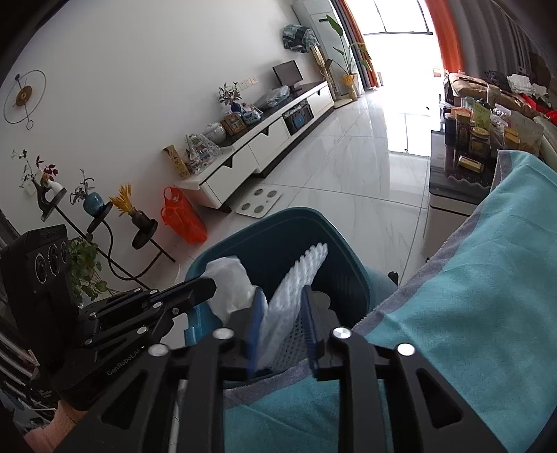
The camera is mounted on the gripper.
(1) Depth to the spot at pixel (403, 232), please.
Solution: 922 millimeters
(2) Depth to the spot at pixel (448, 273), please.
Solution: 109 millimeters
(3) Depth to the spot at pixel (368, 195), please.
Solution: 1171 millimeters
